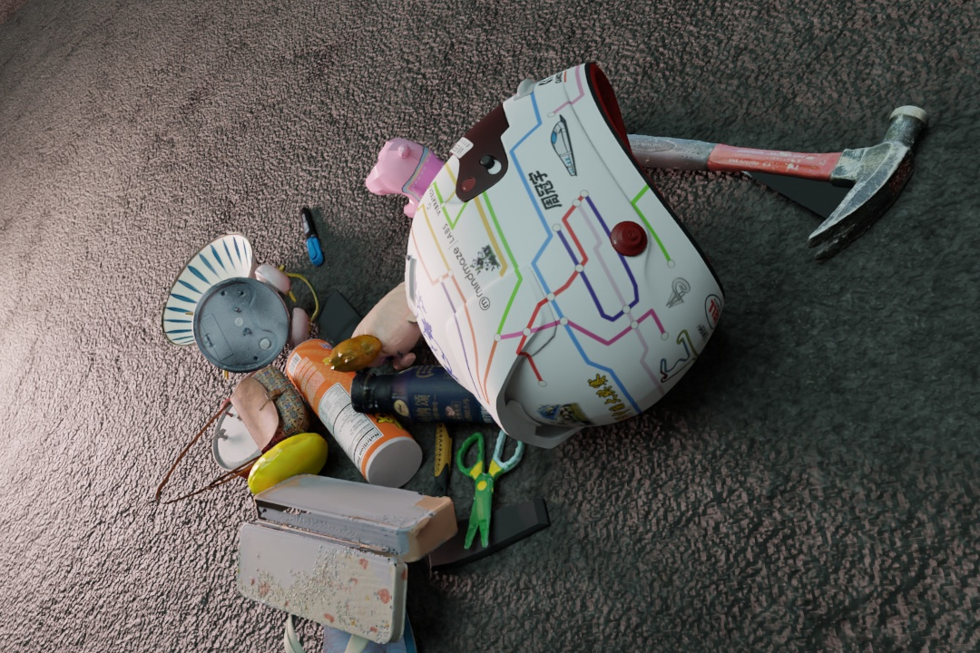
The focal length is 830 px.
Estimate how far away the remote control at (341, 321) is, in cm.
100.0
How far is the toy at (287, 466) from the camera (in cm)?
89.6
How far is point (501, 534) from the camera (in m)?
0.748
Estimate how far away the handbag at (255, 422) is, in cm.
91.9
